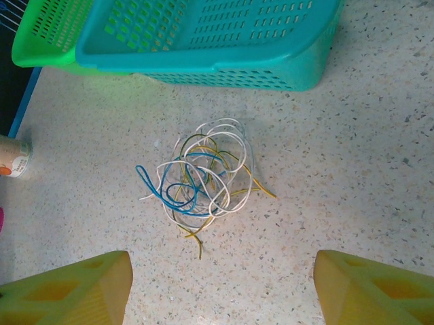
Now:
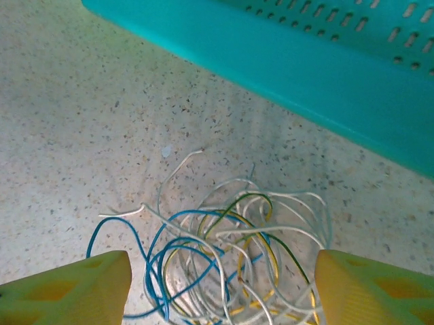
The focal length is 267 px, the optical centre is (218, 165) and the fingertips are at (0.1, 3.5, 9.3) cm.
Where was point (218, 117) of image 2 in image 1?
[179, 116]
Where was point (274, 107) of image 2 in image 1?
[203, 100]
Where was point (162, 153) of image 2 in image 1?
[154, 145]
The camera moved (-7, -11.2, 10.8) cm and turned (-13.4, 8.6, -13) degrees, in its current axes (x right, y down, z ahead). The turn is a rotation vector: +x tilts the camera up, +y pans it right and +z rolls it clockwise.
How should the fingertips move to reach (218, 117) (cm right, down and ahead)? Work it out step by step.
Same point in image 1: (179, 116)
Lens distortion: small
Corrected for the turn = (179, 116) rotated by (13.4, -8.6, 13) degrees = (153, 31)
Shift in y = 31 − 117 = -86 px
Pixels from centre = 31 − 165 = -134 px
Depth = (focal length × move down − pixels from centre × move ahead) ÷ shift = (267 × (-11.2) − (-134) × 10.8) ÷ (-86) = (-2990.4 − (-1447.2)) ÷ (-86) = -1543.2 ÷ (-86) = 17.9 cm
Right of the camera = (x − centre x) × depth ÷ focal length = (218 − 218) × 17.9 ÷ 267 = 0.0 cm
Down from the camera = (y − centre y) × depth ÷ focal length = (117 − 165) × 17.9 ÷ 267 = -3.2 cm
From the fingertips = (right, down, depth) − fingertips = (0.0, -3.2, 17.9) − (0.1, 3.5, 9.3) = (-0.1, -6.7, 8.6) cm
If I closed now, would that point be between the fingertips? no
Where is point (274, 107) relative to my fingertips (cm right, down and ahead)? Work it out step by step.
Same point in image 1: (203, 100)
Lens distortion: small
Corrected for the turn = (203, 100) rotated by (13.4, -8.6, 13) degrees = (183, 20)
Shift in x = 183 − 274 = -91 px
Pixels from centre = 183 − 218 = -35 px
Depth = (focal length × move right − pixels from centre × move ahead) ÷ shift = (267 × (-7) − (-35) × 10.8) ÷ (-91) = (-1869 − (-378)) ÷ (-91) = -1491 ÷ (-91) = 16.4 cm
Right of the camera = (x − centre x) × depth ÷ focal length = (274 − 218) × 16.4 ÷ 267 = 3.4 cm
Down from the camera = (y − centre y) × depth ÷ focal length = (107 − 165) × 16.4 ÷ 267 = -3.6 cm
From the fingertips = (right, down, depth) − fingertips = (3.4, -3.6, 16.4) − (0.1, 3.5, 9.3) = (3.3, -7.1, 7.1) cm
If I closed now, would that point be between the fingertips? no
